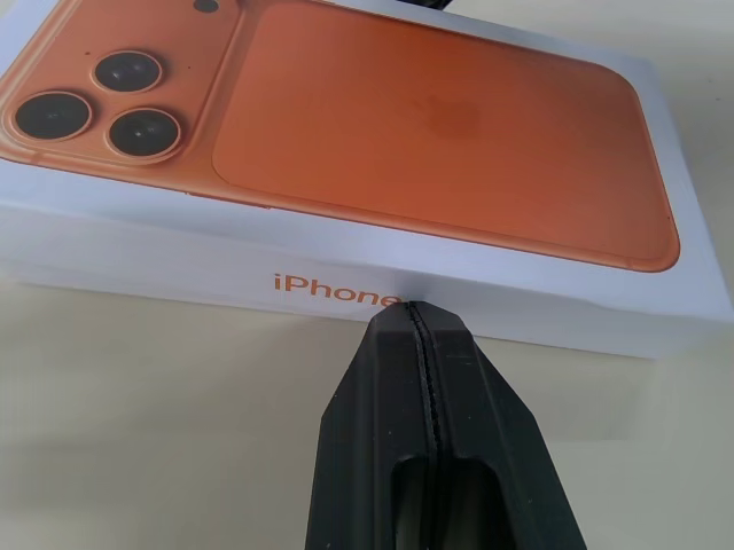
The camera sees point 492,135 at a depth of 11 cm.
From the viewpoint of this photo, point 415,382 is 7 cm away.
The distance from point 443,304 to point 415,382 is 3 cm.
